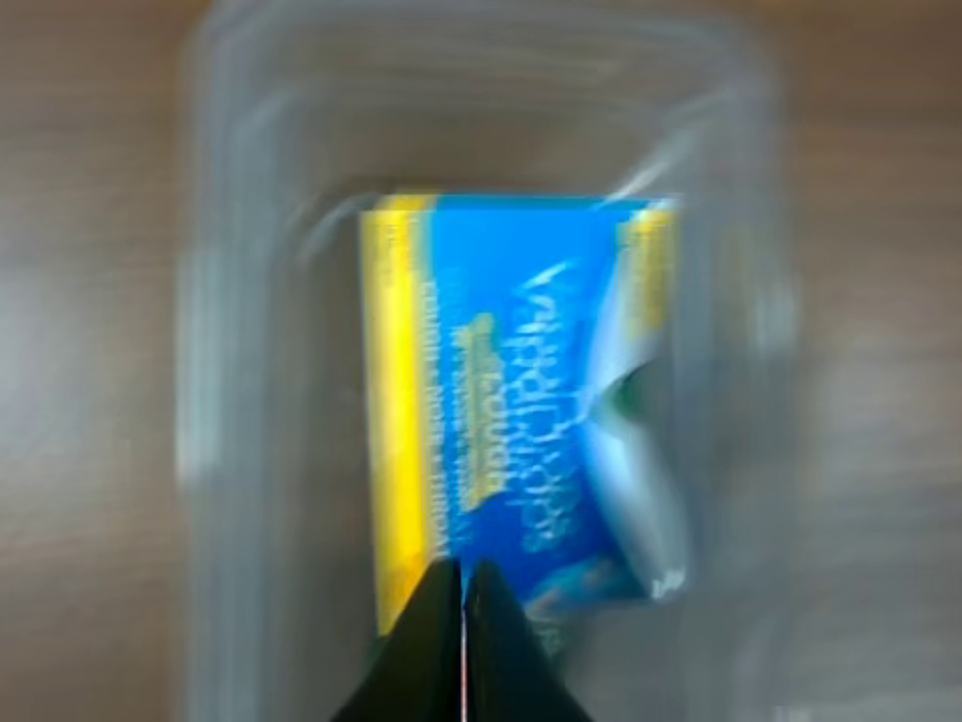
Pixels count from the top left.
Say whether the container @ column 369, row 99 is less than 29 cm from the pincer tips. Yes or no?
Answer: Yes.
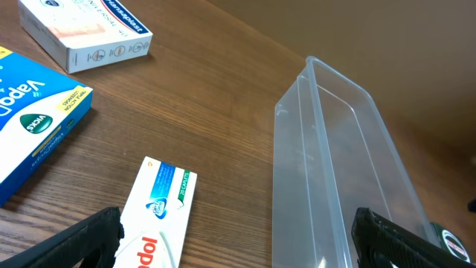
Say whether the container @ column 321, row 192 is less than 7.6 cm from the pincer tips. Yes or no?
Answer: No.
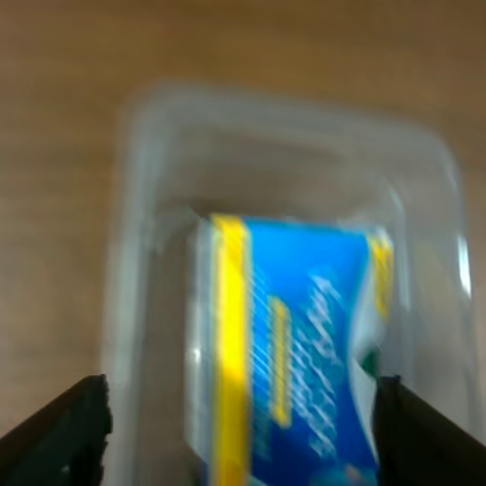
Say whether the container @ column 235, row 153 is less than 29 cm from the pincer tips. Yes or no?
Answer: Yes.
